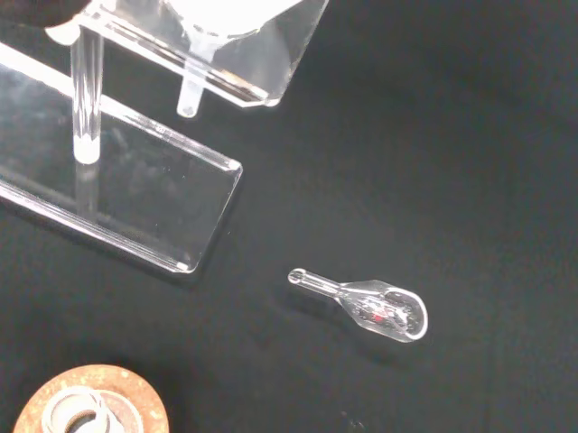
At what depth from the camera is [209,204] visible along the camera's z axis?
1.309 ft

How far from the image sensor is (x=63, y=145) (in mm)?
381

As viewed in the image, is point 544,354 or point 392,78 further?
point 392,78

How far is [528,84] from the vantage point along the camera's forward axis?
57.0cm

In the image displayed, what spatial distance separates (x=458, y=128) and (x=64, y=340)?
1.229ft

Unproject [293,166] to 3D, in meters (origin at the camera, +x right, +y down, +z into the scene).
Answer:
(0.002, -0.041, 0.437)

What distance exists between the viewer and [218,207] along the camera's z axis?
400 mm

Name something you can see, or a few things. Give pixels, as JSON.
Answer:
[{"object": "little glass scoop", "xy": [370, 308]}]

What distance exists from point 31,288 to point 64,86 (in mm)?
150

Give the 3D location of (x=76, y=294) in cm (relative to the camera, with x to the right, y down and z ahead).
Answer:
(-13.4, 4.8, 34.7)

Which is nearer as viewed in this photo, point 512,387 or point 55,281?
point 55,281

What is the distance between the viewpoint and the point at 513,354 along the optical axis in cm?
43.2

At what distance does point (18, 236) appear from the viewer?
1.147 feet

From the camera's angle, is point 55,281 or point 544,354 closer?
point 55,281

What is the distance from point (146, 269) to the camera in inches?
14.44

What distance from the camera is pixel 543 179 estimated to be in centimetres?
52.1

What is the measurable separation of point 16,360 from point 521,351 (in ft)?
1.17
